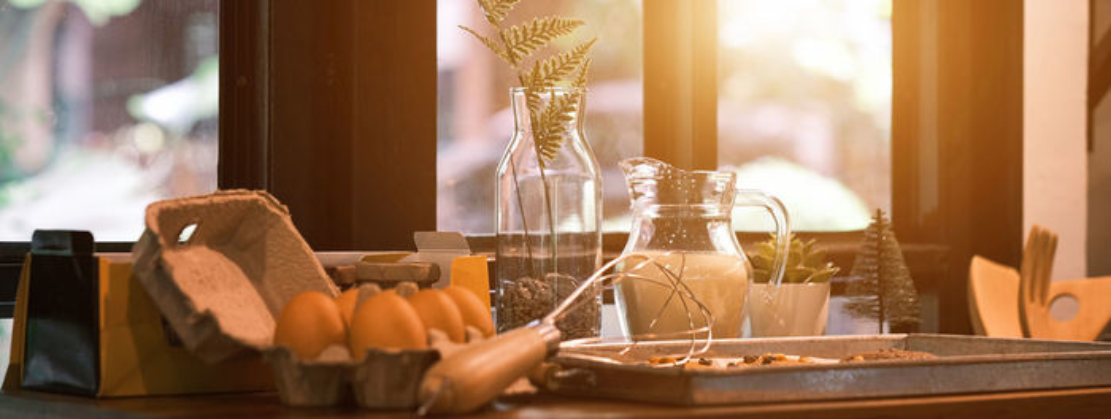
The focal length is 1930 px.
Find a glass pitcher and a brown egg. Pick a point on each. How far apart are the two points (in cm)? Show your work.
Glass pitcher: at (691, 248), depth: about 161.3 cm
Brown egg: at (386, 326), depth: about 120.7 cm
Offset across the image: about 22.3 cm
Depth offset = 161.3 - 120.7 = 40.6 cm
Distance = sqrt(offset across the image^2 + depth offset^2) = sqrt(22.3^2 + 40.6^2) = 46.3 cm
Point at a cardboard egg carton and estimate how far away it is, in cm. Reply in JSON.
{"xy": [254, 292], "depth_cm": 133.2}
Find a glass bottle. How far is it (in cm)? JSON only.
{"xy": [549, 215], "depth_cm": 163.9}
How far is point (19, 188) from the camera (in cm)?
211.8
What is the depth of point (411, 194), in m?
2.37
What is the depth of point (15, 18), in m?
2.09
